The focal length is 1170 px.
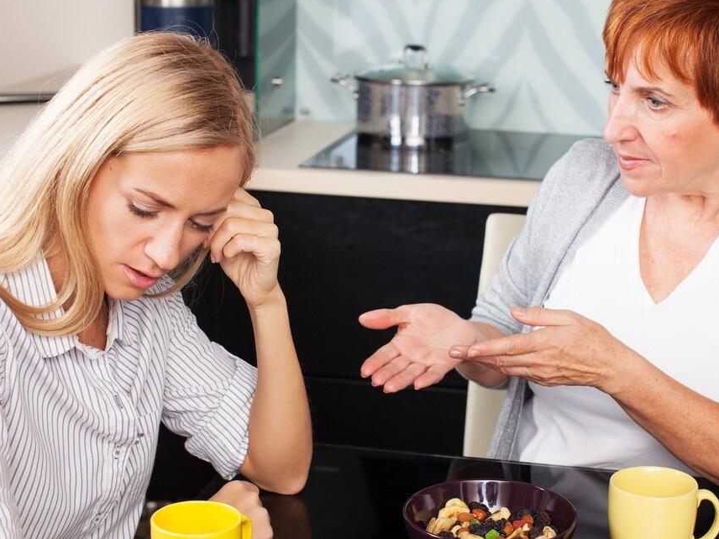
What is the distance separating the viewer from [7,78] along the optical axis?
2.96 meters

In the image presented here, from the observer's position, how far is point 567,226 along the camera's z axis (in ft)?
5.38

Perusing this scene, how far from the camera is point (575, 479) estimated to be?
126 cm

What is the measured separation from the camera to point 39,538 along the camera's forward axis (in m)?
1.16

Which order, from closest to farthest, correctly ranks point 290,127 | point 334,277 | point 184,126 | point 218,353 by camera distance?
point 184,126 < point 218,353 < point 334,277 < point 290,127

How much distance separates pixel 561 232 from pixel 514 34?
1156mm

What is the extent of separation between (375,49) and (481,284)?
116 cm

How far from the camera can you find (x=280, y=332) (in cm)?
136

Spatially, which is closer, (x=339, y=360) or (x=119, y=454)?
(x=119, y=454)

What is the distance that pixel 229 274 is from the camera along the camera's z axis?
1.36 m

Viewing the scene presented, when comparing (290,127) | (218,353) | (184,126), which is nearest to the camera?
(184,126)

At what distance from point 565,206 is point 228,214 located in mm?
569

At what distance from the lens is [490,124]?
108 inches

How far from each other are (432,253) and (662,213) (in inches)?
29.3

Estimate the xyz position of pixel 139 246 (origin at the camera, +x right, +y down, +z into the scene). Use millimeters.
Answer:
(-216, -23, 1149)

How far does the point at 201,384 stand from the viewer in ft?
4.50

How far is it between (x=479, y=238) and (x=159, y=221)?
1.19 meters

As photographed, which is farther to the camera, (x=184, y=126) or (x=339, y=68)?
(x=339, y=68)

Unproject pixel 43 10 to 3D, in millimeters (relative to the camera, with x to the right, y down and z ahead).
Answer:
(-785, -643, 2900)

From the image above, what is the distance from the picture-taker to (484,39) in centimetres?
270

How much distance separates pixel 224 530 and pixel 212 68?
51cm

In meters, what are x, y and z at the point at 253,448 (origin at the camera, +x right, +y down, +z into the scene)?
(-0.12, 0.20, 1.29)

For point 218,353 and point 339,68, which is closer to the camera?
point 218,353
